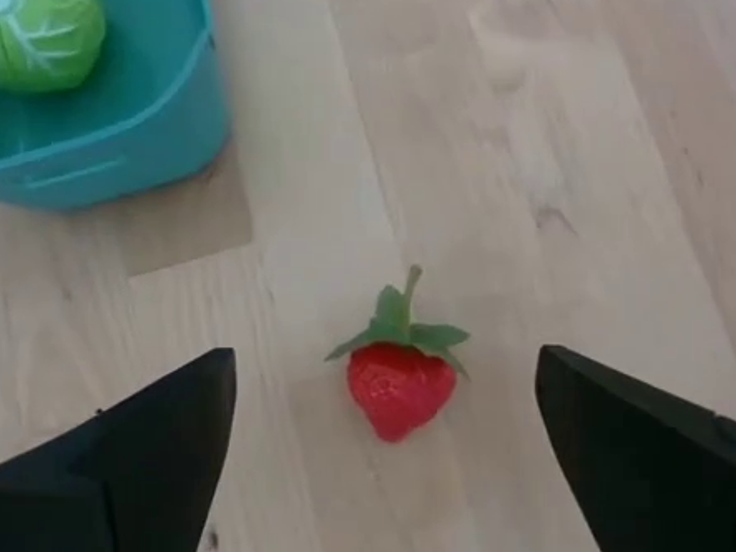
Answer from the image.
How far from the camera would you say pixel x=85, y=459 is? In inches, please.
2.3 inches

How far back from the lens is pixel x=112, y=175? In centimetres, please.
14.8 centimetres

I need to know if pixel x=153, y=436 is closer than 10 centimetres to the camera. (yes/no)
yes

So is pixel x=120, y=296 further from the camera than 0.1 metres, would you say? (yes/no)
yes

